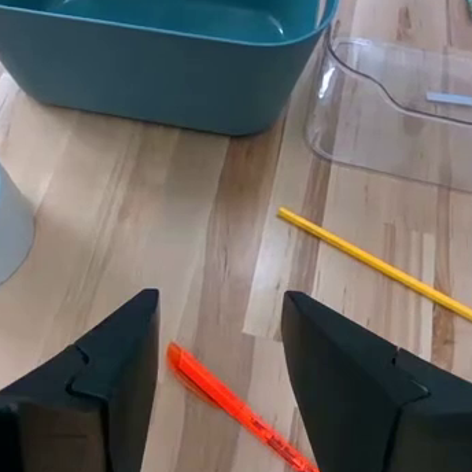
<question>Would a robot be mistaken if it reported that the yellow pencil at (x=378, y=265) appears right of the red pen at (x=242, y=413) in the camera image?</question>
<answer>No.</answer>
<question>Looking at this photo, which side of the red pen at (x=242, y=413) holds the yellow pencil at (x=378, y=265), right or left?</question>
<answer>Right.</answer>
